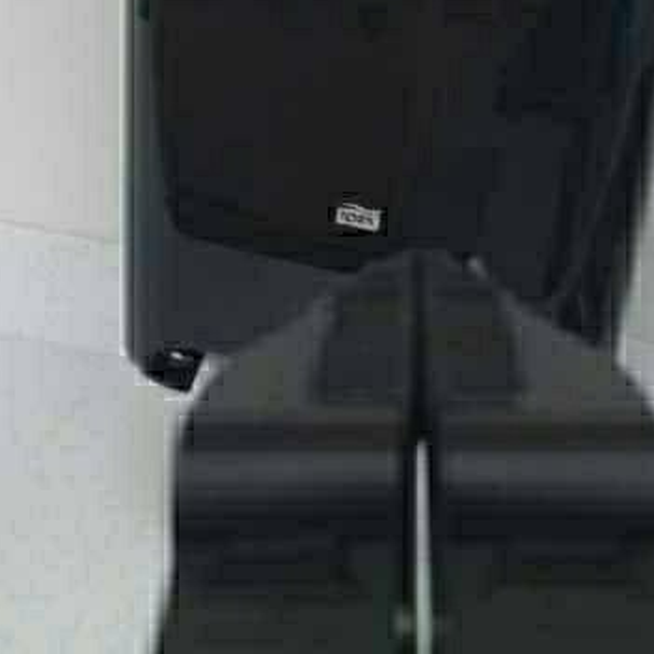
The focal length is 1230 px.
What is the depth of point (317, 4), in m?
0.614
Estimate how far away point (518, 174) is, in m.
0.635
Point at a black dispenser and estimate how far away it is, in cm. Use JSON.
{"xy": [401, 38], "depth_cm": 61.4}
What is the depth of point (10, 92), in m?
0.851
